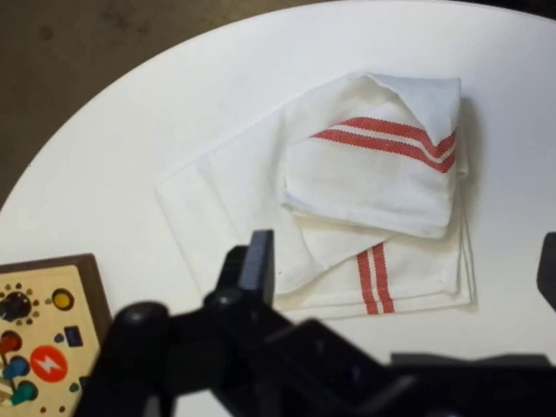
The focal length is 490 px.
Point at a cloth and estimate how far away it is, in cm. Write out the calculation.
Location: (223, 195)
Endpoints: (163, 210), (455, 186)
Apparent size = √((455 - 163)² + (210 - 186)²) = 293 px
Physical size ≈ 26.3 cm
Distance = focal length × physical size / apparent size = 490 × 26.3 / 293 = 44.0 cm
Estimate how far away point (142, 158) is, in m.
0.46
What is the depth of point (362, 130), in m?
0.39
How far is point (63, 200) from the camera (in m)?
0.49
